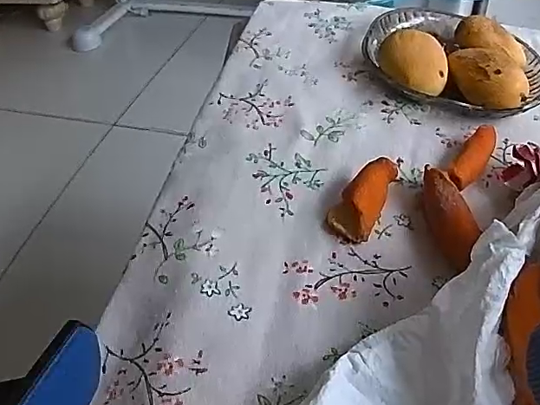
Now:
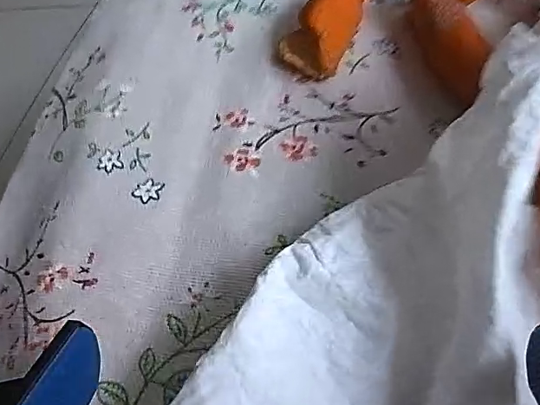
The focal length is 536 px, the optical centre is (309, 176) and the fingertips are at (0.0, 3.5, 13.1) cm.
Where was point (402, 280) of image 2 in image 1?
[414, 379]
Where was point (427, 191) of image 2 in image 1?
[432, 324]
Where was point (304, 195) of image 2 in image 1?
[348, 323]
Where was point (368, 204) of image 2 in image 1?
[393, 330]
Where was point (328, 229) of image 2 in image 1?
[369, 345]
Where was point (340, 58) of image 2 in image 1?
[371, 228]
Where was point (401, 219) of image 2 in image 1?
[414, 342]
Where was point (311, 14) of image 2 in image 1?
[353, 195]
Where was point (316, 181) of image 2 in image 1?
[356, 314]
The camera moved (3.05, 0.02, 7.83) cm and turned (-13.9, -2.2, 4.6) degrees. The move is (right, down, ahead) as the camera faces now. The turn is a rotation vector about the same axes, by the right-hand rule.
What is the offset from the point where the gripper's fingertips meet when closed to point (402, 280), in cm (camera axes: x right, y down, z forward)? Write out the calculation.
Same point in image 1: (414, 379)
Lens distortion: too large to triangulate
Depth ≈ 12.8 cm
Right of the camera = (x - centre x) * depth / focal length = (402 - 309) * 12.8 / 536 = 2.2 cm
Down from the camera = (y - centre y) * depth / focal length = (280 - 176) * 12.8 / 536 = 2.5 cm
From the fingertips = (right, down, depth) - fingertips = (2.2, 2.5, 12.8) - (0.0, 3.5, 13.1) = (2.2, -1.0, -0.3) cm
Would the fingertips close on that exact spot? maybe
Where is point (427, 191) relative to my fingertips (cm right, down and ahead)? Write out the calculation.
Same point in image 1: (432, 324)
Lens distortion: too large to triangulate
Depth ≈ 13.7 cm
Right of the camera = (x - centre x) * depth / focal length = (427 - 309) * 13.7 / 536 = 3.0 cm
Down from the camera = (y - centre y) * depth / focal length = (191 - 176) * 13.7 / 536 = 0.4 cm
From the fingertips = (right, down, depth) - fingertips = (3.0, 0.4, 13.7) - (0.0, 3.5, 13.1) = (3.0, -3.1, 0.6) cm
Would the fingertips close on that exact spot? no
